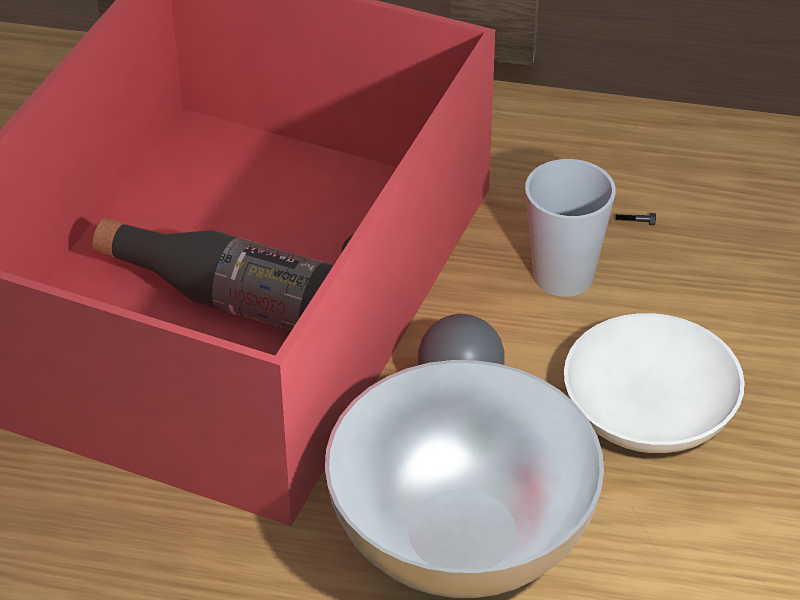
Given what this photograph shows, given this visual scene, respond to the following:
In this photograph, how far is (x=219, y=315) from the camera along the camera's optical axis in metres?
1.540

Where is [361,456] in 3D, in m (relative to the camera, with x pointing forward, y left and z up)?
(1.384, 0.028, -0.113)

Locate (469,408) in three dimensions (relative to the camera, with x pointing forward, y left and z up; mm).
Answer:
(1414, -51, -80)

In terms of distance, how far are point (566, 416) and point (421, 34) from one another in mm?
365

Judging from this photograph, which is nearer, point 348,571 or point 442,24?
point 348,571

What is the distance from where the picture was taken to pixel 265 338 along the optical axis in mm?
1521

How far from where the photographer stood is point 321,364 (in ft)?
4.437

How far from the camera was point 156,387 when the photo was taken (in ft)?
4.406

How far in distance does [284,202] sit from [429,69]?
0.566ft

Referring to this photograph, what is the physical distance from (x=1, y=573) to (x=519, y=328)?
45.0 centimetres

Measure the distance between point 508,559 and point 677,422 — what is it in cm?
18.7

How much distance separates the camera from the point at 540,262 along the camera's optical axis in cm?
154.0

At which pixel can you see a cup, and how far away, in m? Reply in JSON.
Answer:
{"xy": [562, 237], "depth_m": 1.502}

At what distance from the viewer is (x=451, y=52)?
5.109 feet

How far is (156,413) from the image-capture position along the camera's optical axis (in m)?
1.364

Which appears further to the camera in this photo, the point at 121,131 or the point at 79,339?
the point at 121,131

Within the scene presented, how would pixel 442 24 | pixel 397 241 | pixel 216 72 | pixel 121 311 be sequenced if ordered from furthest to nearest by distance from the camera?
pixel 216 72, pixel 442 24, pixel 397 241, pixel 121 311

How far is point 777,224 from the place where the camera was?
1.619 meters
